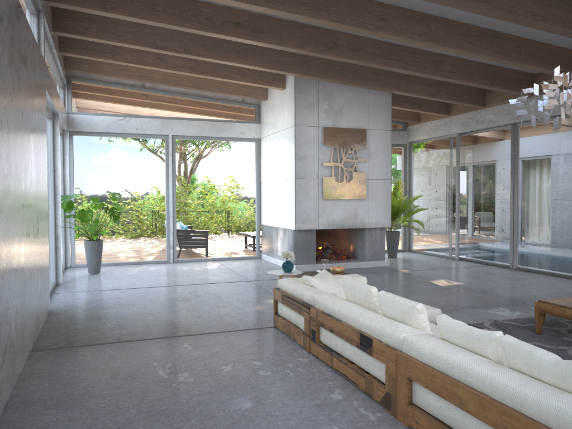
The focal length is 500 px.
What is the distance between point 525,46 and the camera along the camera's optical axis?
7.06 m

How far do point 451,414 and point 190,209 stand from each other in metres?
8.58

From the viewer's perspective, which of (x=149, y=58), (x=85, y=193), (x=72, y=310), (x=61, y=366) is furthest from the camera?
(x=85, y=193)

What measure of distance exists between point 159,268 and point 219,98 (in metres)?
3.87

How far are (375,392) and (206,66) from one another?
23.4 feet

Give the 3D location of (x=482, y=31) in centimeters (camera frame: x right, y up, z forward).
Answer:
(269, 251, 680)

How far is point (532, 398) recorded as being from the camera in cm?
212

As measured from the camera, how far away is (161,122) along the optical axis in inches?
404

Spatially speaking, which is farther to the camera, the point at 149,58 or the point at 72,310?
the point at 149,58

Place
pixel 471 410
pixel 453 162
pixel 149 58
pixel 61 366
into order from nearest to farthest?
pixel 471 410 → pixel 61 366 → pixel 149 58 → pixel 453 162

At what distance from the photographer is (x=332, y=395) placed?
3.42 metres

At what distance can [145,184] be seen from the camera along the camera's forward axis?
10.2 meters

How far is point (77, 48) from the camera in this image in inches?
322

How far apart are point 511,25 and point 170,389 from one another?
20.6 ft

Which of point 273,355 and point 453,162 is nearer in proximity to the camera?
point 273,355

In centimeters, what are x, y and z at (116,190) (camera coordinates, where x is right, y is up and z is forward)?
(-344, 49, 1005)

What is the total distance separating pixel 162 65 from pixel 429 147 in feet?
20.8

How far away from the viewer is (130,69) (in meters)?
9.53

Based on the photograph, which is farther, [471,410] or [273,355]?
[273,355]

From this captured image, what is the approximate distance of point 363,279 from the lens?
5.35 meters

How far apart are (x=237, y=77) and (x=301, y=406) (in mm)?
7069

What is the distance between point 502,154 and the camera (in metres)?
9.60

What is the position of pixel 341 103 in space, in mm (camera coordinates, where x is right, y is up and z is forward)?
(1039, 2105, 9358)
